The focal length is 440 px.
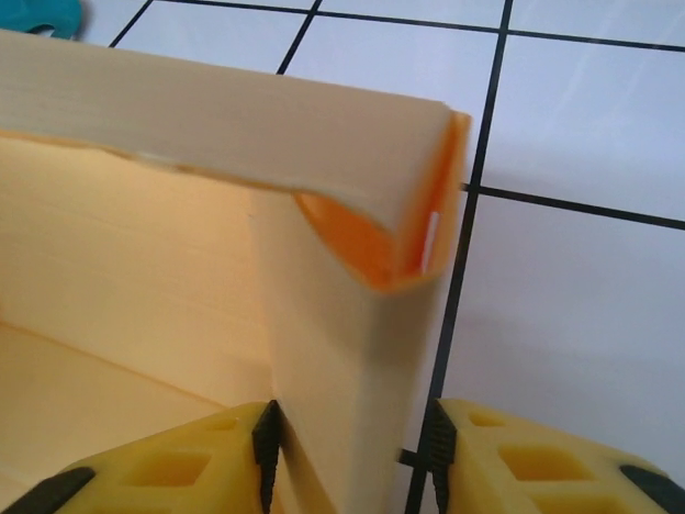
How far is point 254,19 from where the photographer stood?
0.236 metres

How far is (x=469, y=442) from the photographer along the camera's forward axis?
6.9 cm

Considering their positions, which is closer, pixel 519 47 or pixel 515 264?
pixel 515 264

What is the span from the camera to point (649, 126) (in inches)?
6.93

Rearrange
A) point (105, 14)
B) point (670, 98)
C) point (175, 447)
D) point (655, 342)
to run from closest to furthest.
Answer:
point (175, 447)
point (655, 342)
point (670, 98)
point (105, 14)

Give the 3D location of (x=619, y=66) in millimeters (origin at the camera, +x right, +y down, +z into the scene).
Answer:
(125, -86, 195)

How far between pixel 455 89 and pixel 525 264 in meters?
0.091

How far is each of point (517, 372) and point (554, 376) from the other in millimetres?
11

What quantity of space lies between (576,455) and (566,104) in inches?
6.53

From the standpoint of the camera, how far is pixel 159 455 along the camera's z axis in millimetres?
69

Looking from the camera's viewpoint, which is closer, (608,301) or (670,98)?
(608,301)

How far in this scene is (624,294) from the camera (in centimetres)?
14.2

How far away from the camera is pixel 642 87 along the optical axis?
187 mm

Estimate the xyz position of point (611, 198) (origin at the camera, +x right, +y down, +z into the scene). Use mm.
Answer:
(101, -22, 161)

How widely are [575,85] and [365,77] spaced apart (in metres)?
0.094

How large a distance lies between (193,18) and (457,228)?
19.3 centimetres

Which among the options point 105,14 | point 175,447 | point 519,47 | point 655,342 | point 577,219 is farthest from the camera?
point 105,14

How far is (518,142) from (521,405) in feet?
0.347

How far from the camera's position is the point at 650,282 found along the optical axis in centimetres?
14.3

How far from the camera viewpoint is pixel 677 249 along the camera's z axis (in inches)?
5.83

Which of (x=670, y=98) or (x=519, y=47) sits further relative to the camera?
(x=519, y=47)

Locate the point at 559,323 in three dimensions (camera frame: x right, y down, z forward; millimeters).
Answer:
(70, 22, 139)

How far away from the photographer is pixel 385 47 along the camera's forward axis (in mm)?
214
